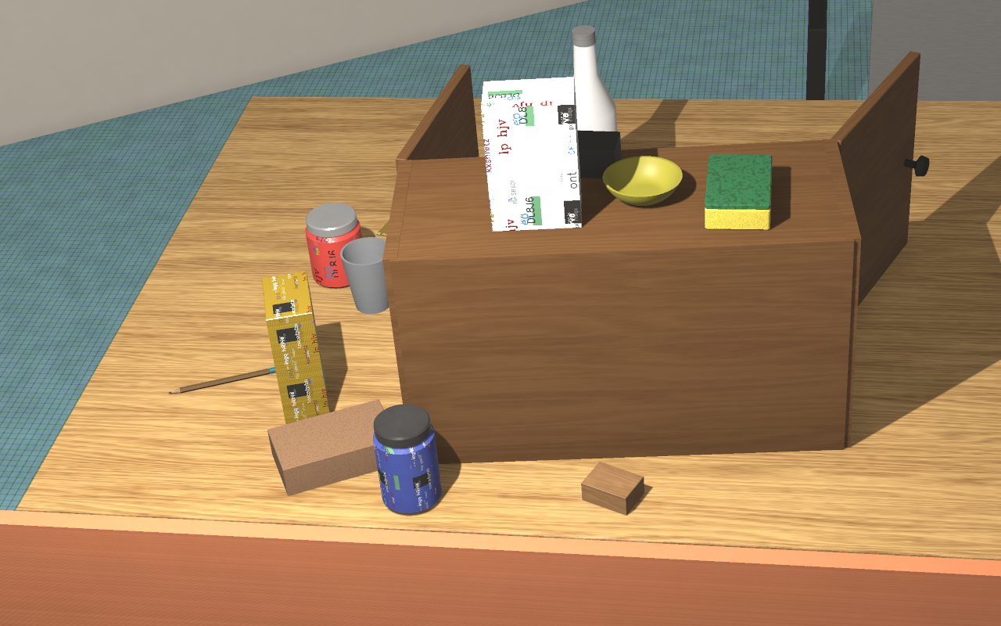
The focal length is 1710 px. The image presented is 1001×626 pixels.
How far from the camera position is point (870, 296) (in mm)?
2211

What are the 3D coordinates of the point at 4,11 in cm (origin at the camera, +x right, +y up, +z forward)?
(-128.1, 77.8, 441.3)

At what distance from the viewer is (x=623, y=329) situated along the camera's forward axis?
188.2 centimetres

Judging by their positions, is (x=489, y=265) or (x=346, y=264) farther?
(x=346, y=264)

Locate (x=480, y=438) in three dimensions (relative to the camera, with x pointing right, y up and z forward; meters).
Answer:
(-0.023, -0.145, 1.979)

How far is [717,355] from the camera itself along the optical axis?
1.898m

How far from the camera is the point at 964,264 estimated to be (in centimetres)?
225.6

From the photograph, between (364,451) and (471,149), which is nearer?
(364,451)

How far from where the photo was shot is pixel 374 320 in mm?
2255

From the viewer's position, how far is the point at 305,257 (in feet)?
7.852

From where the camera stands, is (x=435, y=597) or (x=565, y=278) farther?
(x=565, y=278)

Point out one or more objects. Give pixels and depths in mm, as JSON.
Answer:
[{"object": "sponge", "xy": [738, 192], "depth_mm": 1840}, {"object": "cup", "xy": [366, 274], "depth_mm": 2221}]

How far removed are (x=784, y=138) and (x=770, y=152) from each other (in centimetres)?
60.8

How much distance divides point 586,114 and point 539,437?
50.4 cm

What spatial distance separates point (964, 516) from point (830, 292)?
28.7 cm

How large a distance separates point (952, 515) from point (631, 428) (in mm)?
367

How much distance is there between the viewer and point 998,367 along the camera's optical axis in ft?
6.795

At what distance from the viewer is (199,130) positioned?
458.6 centimetres
